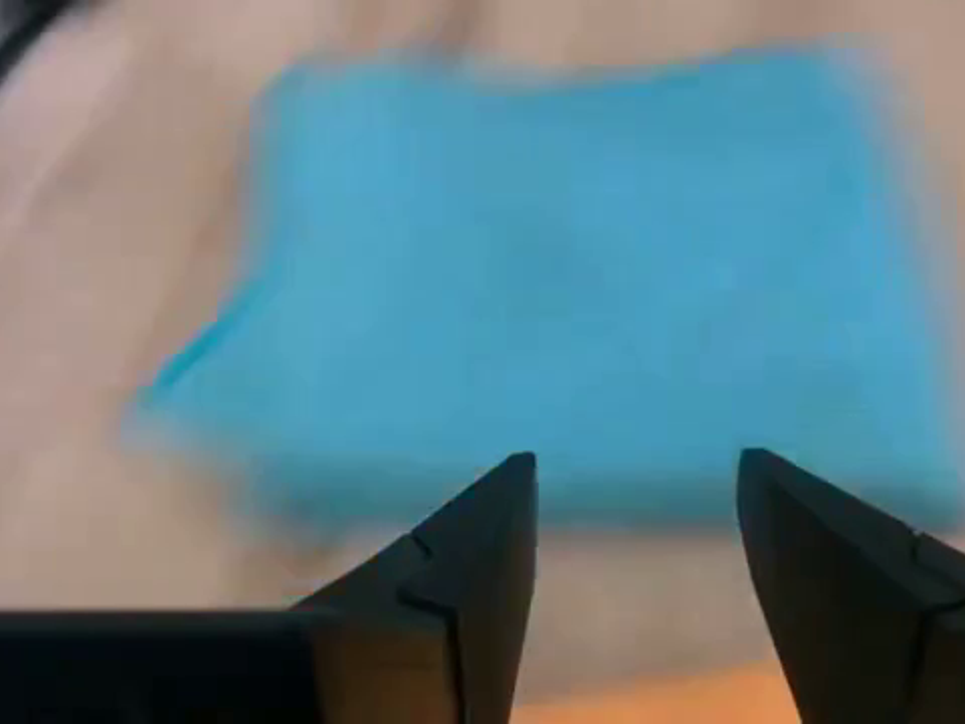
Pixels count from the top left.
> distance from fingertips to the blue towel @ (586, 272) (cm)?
10.2
